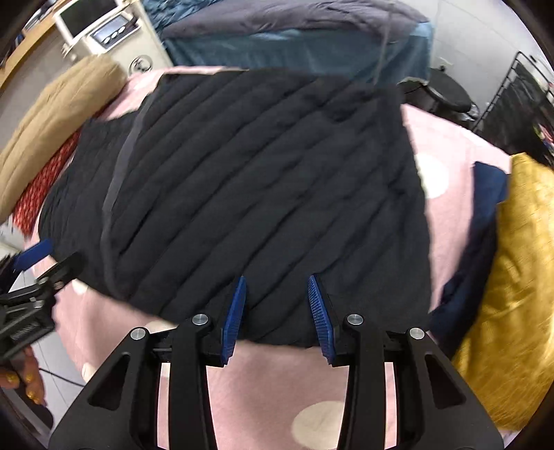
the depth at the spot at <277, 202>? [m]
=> Roughly 0.151 m.
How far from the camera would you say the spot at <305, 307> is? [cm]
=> About 13.5 cm from the camera.
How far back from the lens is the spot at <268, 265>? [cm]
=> Maybe 14.1 cm.
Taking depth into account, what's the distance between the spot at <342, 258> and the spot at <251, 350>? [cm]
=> Approximately 12.6 cm.
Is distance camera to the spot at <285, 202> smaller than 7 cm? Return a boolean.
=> False
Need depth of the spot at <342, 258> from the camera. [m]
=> 0.139 m.
